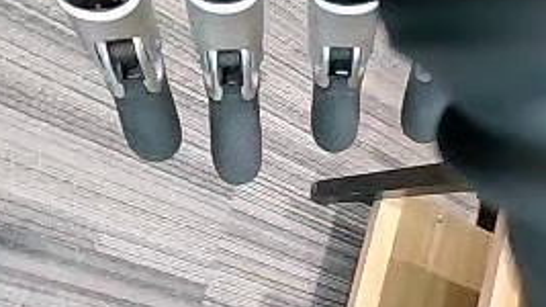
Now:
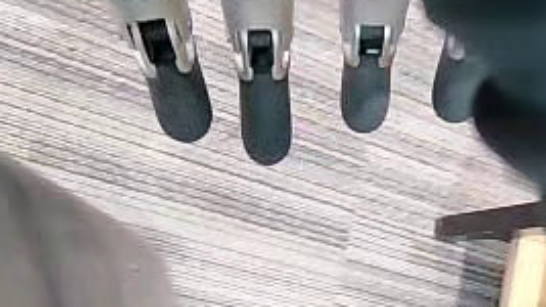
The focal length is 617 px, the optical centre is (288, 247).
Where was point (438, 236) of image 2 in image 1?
[313, 197]
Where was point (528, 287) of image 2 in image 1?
[382, 246]
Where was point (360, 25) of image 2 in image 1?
moved
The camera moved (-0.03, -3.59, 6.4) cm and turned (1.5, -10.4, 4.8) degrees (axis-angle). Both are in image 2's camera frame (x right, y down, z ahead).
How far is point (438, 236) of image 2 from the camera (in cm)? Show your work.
Match in image 1: (313, 197)
Lens distortion: small
With the camera's turn undone = (313, 197) rotated by (-1.5, 10.4, -4.8) degrees = (423, 206)
Disparity in y = 206 - 236 = -30 px
Pixels from centre = 206 - 247 = -41 px
Depth = (focal length × move down - pixels from centre × move ahead) / disparity = (617 × (-3.59) - (-41) × 6.4) / (-30) = (-2215.03 - (-262.4)) / (-30) = -1952.63 / (-30) = 65.1 cm
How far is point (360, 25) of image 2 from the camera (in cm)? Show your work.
Match in image 1: it moved, so can't triangulate
Depth by eye ≈ 14.5 cm
